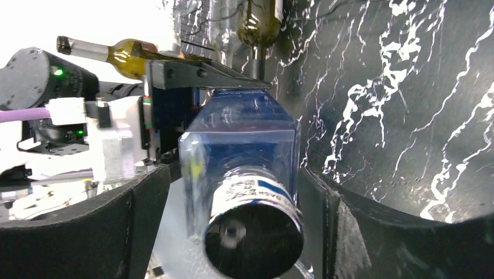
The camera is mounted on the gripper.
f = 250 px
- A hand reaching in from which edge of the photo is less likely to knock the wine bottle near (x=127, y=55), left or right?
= right
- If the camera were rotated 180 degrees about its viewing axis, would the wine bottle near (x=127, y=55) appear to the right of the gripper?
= yes
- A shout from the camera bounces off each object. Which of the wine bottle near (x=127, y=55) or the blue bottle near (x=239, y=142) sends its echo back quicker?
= the blue bottle
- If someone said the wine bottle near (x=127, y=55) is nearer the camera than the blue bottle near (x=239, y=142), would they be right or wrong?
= wrong
